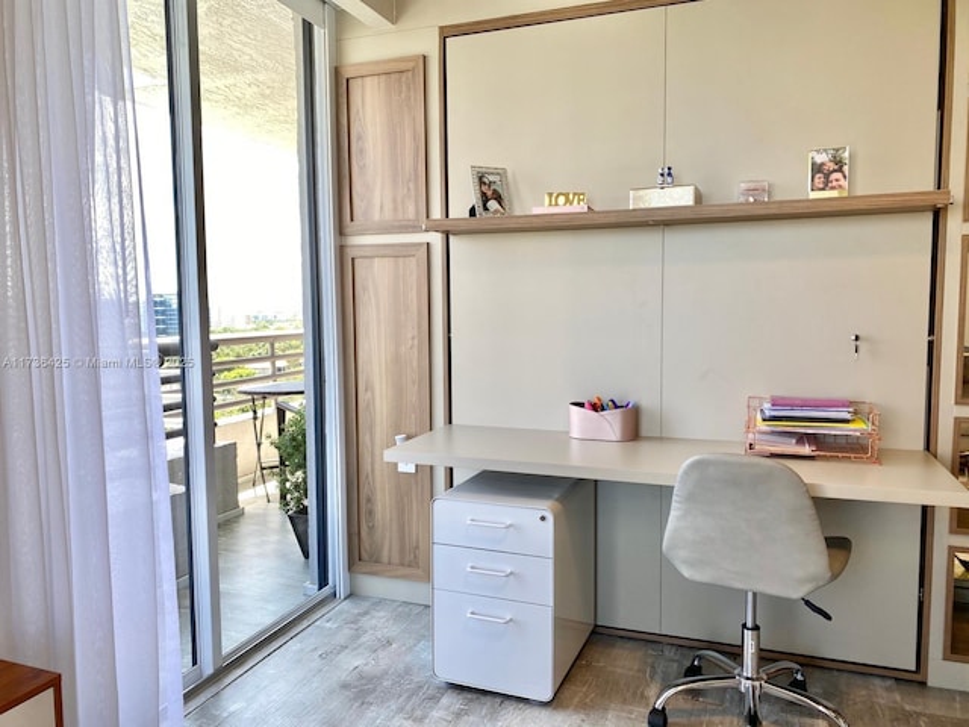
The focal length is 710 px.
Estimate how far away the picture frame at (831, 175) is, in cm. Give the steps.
Endpoints: (828, 148), (828, 197)
Real size ≈ 16.6 cm
Size in the image = 197 - 148 = 49 px
Distance = focal length × real size / size in the image = 710 × 16.6 / 49 = 240.5 cm
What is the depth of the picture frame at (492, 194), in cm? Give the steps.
Endpoints: (481, 165), (481, 216)
Real size ≈ 20.1 cm
Size in the image = 216 - 165 = 51 px
Distance = focal length × real size / size in the image = 710 × 20.1 / 51 = 279.8 cm
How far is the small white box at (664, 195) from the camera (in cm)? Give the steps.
Endpoints: (629, 198), (700, 194)
Real size ≈ 25.3 cm
Size in the image = √((700 - 629)² + (198 - 194)²) = 71 px
Distance = focal length × real size / size in the image = 710 × 25.3 / 71 = 253.0 cm
